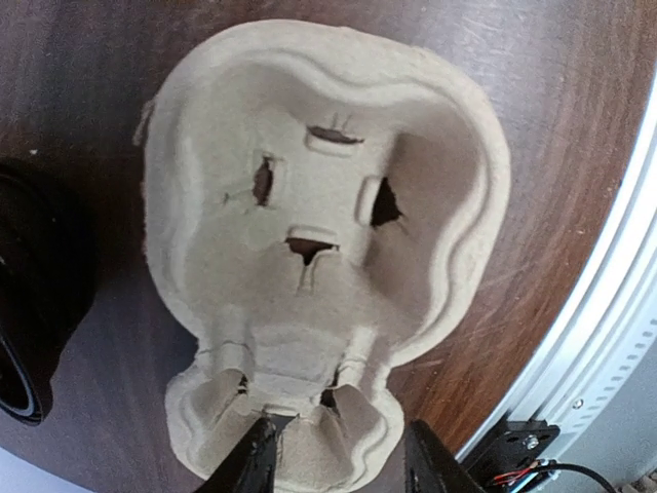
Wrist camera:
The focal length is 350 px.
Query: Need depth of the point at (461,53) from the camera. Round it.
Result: Approximately 4 inches
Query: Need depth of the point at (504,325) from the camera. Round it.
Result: Approximately 7 inches
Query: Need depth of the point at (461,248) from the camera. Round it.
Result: Approximately 4 inches
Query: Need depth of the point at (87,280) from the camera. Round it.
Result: Approximately 5 inches
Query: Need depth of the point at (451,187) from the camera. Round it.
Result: Approximately 4 inches
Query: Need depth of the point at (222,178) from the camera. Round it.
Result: Approximately 4 inches
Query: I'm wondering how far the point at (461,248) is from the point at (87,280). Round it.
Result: Approximately 6 inches
